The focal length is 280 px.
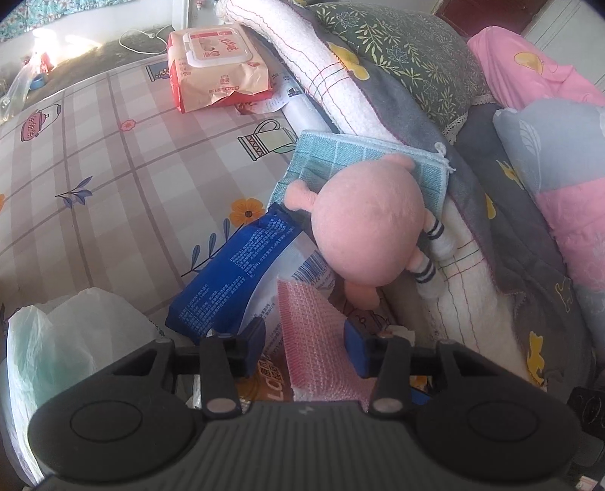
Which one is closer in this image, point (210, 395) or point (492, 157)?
point (210, 395)

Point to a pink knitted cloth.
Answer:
(303,317)

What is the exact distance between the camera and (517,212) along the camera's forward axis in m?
0.329

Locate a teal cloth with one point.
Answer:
(340, 155)

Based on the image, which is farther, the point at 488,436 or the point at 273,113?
the point at 273,113

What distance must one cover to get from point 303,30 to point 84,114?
299 mm

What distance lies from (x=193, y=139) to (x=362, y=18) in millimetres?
292

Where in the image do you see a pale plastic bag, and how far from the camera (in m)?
(68, 340), 0.105 m

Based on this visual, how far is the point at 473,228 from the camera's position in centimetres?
23.2

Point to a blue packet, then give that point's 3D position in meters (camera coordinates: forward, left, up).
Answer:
(235, 276), at (0.189, 0.048, -0.012)

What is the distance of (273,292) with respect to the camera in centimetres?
19.2

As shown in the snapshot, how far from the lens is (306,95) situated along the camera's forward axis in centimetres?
29.8

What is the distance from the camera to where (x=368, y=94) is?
0.819ft

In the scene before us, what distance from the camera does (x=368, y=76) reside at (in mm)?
253

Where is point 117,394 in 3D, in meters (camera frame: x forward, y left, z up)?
(0.055, 0.049, -0.036)

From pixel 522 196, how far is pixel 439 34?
0.367m

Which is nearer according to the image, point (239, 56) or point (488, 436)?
point (488, 436)

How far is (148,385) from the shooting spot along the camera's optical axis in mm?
62

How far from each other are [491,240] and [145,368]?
29.5 cm

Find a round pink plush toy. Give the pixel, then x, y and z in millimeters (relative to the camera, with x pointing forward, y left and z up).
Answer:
(367,223), at (184, -41, 23)

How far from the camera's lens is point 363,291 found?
21.4cm

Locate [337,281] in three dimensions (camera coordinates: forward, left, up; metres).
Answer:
(0.224, -0.026, -0.018)
